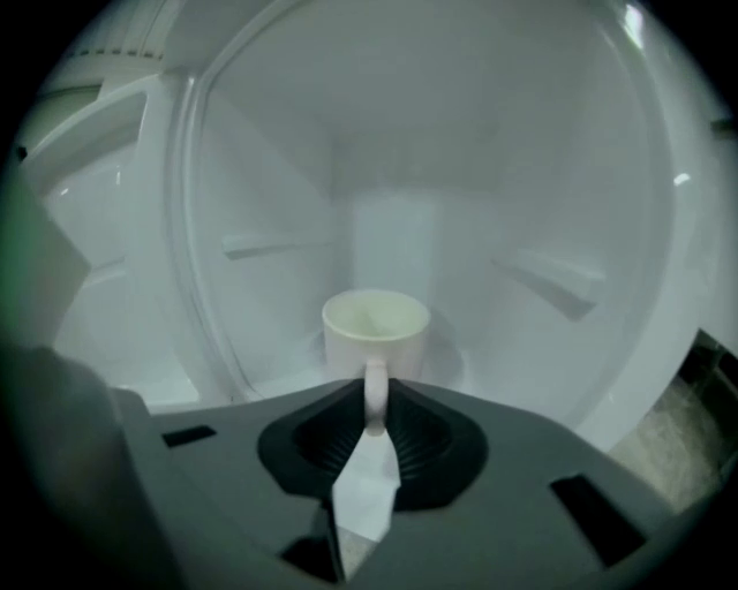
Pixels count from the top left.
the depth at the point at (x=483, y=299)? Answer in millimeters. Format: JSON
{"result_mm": 150}
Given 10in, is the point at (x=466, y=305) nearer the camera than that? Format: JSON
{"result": true}
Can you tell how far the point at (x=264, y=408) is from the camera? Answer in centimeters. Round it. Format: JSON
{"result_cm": 6}
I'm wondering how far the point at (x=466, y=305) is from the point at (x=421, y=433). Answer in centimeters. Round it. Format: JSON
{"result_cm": 13}
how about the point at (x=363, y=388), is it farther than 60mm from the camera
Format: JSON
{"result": true}
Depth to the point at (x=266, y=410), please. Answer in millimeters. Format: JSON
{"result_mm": 60}
